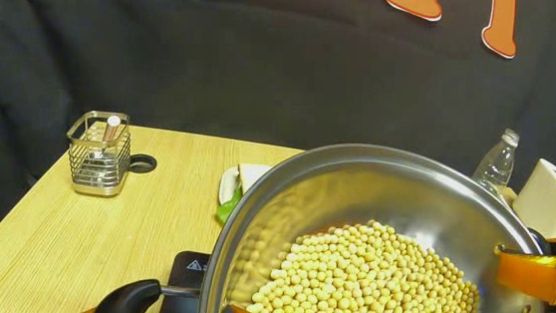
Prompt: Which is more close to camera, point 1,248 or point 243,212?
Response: point 243,212

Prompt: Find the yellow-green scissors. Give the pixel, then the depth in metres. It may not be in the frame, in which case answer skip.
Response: skip

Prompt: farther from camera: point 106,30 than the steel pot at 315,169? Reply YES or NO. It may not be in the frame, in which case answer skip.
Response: YES.

